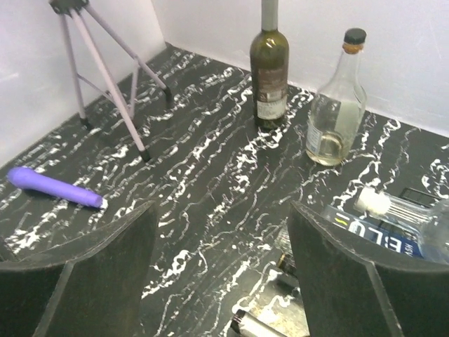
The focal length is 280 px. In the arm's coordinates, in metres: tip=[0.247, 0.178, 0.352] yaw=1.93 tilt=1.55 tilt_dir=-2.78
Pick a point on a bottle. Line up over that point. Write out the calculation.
Bottle: pixel (339, 102)
Spot straight below the gripper: (251, 316)
Gap right in the image ~ 0.168 m
Gap up in the image ~ 0.295 m
Image right, in the arm's axes = (cos(yaw), sin(yaw)) = (cos(1.93), sin(1.93)) = (-0.352, 0.936)
Image up, in the arm's axes = (-sin(yaw), cos(yaw)) = (-0.936, -0.352)
Move = gap right * image right + gap up * image up = 0.168 * (-0.352, 0.936) + 0.295 * (-0.936, -0.352) = (-0.335, 0.053) m
New position = tip + move = (0.247, 0.178) + (-0.335, 0.053) = (-0.088, 0.231) m
Distance to move = sqrt((-0.335)**2 + 0.053**2) = 0.339 m
Lined up before moving (within 0.02 m)? 0.339 >= 0.02, so no
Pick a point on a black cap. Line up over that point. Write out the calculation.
Black cap: pixel (354, 35)
Spot straight below the gripper: (251, 316)
Gap right in the image ~ 0.176 m
Gap up in the image ~ 0.309 m
Image right, in the arm's axes = (cos(yaw), sin(yaw)) = (cos(1.93), sin(1.93)) = (-0.352, 0.936)
Image up, in the arm's axes = (-sin(yaw), cos(yaw)) = (-0.936, -0.352)
Move = gap right * image right + gap up * image up = 0.176 * (-0.352, 0.936) + 0.309 * (-0.936, -0.352) = (-0.351, 0.056) m
New position = tip + move = (0.247, 0.178) + (-0.351, 0.056) = (-0.104, 0.234) m
Distance to move = sqrt((-0.351)**2 + 0.056**2) = 0.355 m
Lined up before moving (within 0.02 m)? 0.355 >= 0.02, so no
